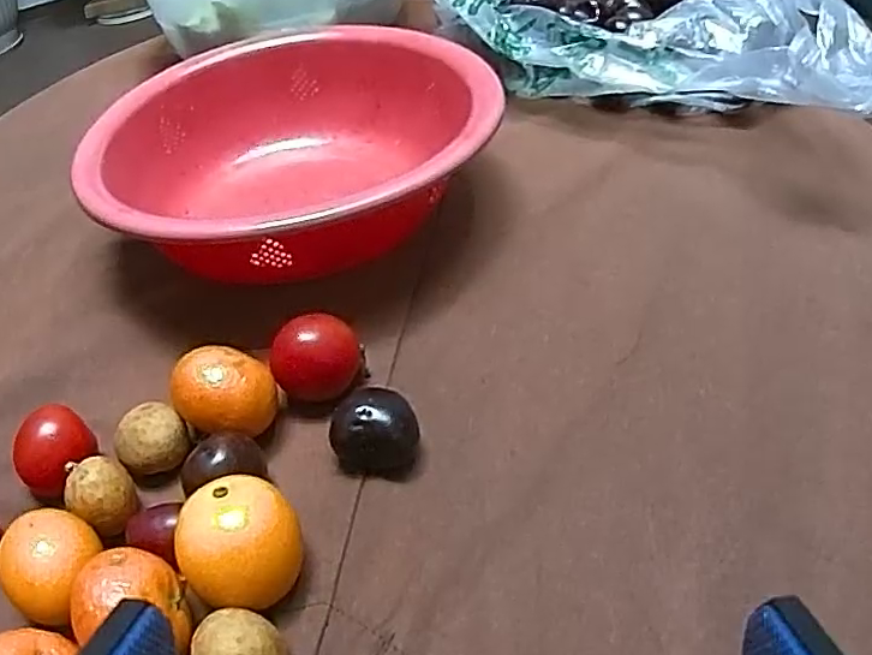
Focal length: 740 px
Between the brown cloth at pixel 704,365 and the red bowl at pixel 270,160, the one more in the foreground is the brown cloth.
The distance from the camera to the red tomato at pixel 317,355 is 24.4 centimeters.
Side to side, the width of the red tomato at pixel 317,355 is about 3.2 centimeters.
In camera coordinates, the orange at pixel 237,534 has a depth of 19.1 centimeters.
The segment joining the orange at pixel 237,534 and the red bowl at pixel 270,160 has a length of 24.4 centimeters.
